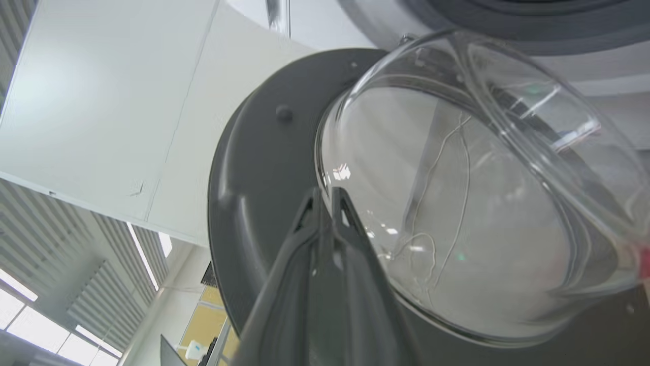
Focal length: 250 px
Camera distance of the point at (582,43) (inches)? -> 11.8
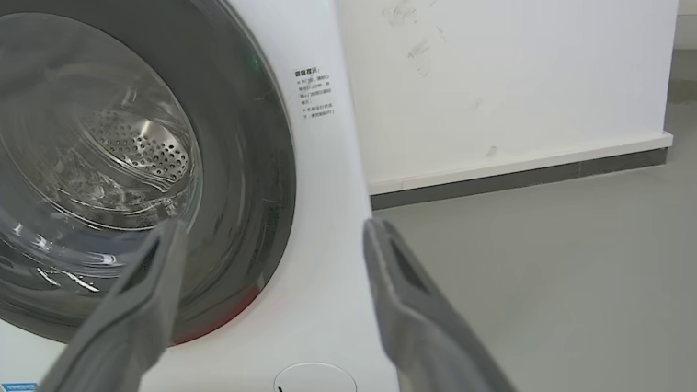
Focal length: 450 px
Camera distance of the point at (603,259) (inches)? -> 36.3
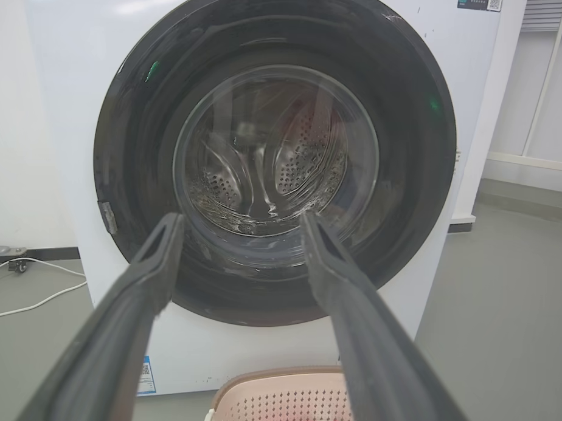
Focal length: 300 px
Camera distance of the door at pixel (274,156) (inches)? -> 18.9
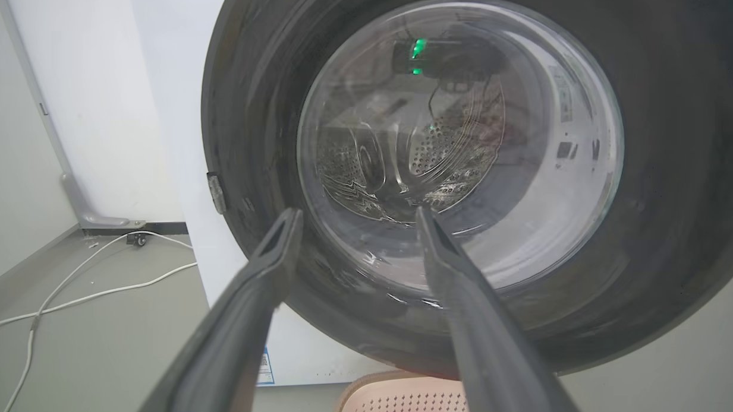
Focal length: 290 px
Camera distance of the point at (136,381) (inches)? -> 23.0
